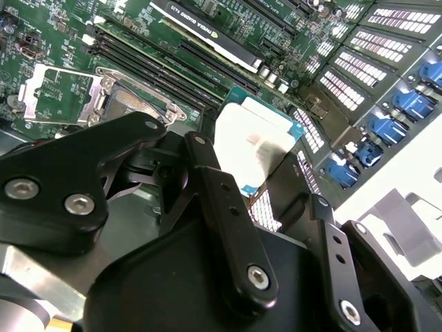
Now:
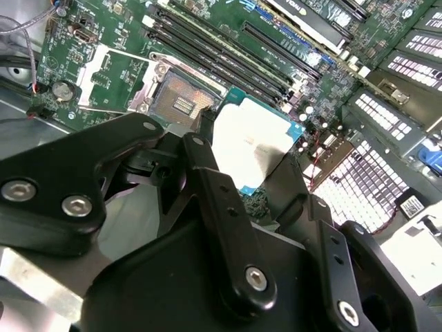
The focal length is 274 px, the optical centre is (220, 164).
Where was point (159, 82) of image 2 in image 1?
[107, 95]
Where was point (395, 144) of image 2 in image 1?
[310, 157]
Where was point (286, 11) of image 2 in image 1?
[199, 34]
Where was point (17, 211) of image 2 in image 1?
on the gripper
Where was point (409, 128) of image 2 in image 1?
[322, 143]
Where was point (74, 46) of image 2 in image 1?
[24, 61]
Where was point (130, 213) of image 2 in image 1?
hidden
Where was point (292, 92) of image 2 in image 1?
hidden
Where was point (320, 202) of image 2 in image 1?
on the gripper
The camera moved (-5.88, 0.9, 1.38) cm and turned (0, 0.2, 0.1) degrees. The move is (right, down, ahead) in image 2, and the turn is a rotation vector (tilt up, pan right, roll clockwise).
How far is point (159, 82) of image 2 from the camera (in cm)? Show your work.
Same point in image 1: (107, 95)
Lens distortion: small
Without the rotation = (107, 95) rotated by (0, -0.2, -0.1) degrees = (106, 95)
Parallax in x = 106 - 159 = -53 px
Pixels from centre = 106 - 220 = -114 px
Depth = (focal length · move right - pixels from centre · move ahead) / parallax = (274 · (-5.88) - (-114) · 1.38) / (-53) = (-1611.12 - (-157.32)) / (-53) = -1453.8 / (-53) = 27.4 cm
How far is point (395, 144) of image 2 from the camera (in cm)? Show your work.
Same point in image 1: (310, 157)
Lens distortion: small
Without the rotation = (310, 157) rotated by (0, -0.2, -0.1) degrees = (309, 157)
Parallax in x = 309 - 395 = -86 px
Pixels from centre = 309 - 220 = 89 px
Depth = (focal length · move right - pixels from centre · move ahead) / parallax = (274 · (-5.88) - 89 · 1.38) / (-86) = (-1611.12 - 122.82) / (-86) = -1733.94 / (-86) = 20.2 cm
